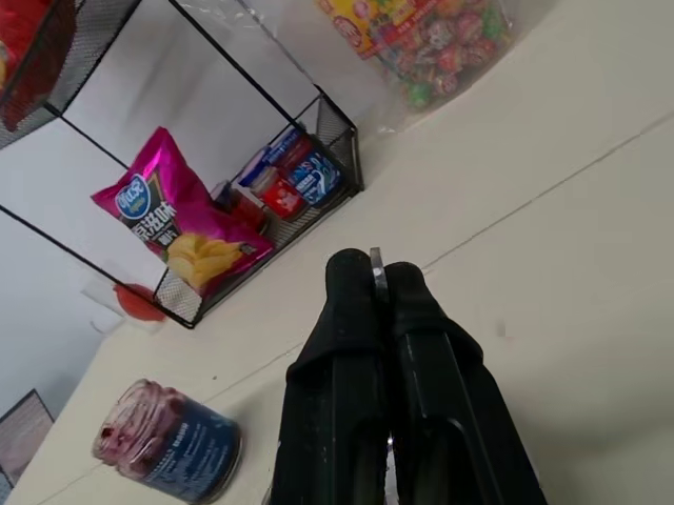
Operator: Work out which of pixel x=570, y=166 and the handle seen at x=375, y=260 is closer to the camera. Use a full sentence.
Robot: For pixel x=570, y=166 versus the handle seen at x=375, y=260, closer to the camera is the handle seen at x=375, y=260.
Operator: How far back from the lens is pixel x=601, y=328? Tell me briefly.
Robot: Measured from the camera, pixel x=601, y=328 is 158 millimeters away.
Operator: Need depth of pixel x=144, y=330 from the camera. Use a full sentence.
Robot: The distance between the camera and pixel x=144, y=330 comes out to 724 millimeters.
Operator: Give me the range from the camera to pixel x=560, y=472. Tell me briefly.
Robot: The photo places pixel x=560, y=472 at a depth of 135 millimeters.
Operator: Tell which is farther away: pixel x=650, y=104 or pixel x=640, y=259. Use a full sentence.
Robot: From the camera's viewpoint, the farther of pixel x=650, y=104 and pixel x=640, y=259 is pixel x=650, y=104.
